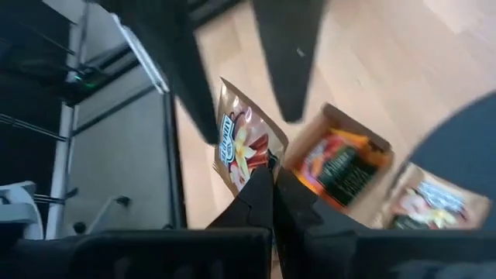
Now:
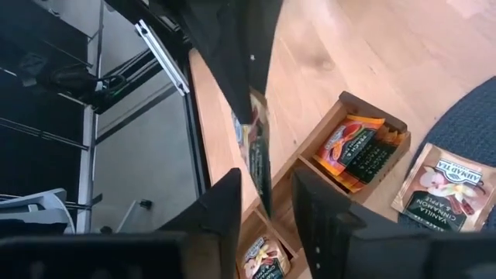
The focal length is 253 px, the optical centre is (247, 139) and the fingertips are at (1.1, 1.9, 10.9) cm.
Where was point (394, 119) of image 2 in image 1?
[378, 138]
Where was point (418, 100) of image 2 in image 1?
[404, 117]
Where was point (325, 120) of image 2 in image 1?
[305, 132]
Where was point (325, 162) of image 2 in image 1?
[303, 178]
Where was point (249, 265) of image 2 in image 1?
out of view
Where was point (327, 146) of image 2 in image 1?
[306, 159]
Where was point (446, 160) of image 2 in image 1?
[428, 183]
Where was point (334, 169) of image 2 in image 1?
[312, 187]
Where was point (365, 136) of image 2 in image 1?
[347, 154]
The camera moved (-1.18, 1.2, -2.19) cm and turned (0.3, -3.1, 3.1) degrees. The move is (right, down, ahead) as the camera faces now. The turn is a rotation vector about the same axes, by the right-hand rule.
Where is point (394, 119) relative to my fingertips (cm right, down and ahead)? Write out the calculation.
In image 1: (378, 138)
Lens distortion: small
Without the rotation = (378, 138) rotated by (-0.3, 3.1, -3.1) degrees = (396, 132)
Disparity in y = 132 - 119 = 13 px
Pixels from centre = 132 - 139 = -7 px
Depth = (focal length · move down - pixels from centre · move ahead) / disparity = (253 · 1.2 - (-7) · (-2.19)) / 13 = (303.6 - 15.33) / 13 = 288.27 / 13 = 22.2 cm
Right of the camera ≈ 13.1 cm
Down from the camera ≈ -1.8 cm
Offset = (right, down, depth) - fingertips = (13.1, -1.8, 22.2) - (1.1, 1.9, 10.9) = (12.0, -3.7, 11.3) cm
Between the fingers? no
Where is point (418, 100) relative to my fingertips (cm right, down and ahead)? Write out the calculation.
In image 1: (404, 117)
Lens distortion: small
Without the rotation = (404, 117) rotated by (-0.3, 3.1, -3.1) degrees = (422, 108)
Disparity in y = 108 - 100 = 8 px, too small to triangulate
Depth by eye ≈ 27.9 cm
Right of the camera ≈ 19.1 cm
Down from the camera ≈ -4.4 cm
Offset = (right, down, depth) - fingertips = (19.1, -4.4, 27.9) - (1.1, 1.9, 10.9) = (18.0, -6.3, 17.0) cm
Between the fingers? no
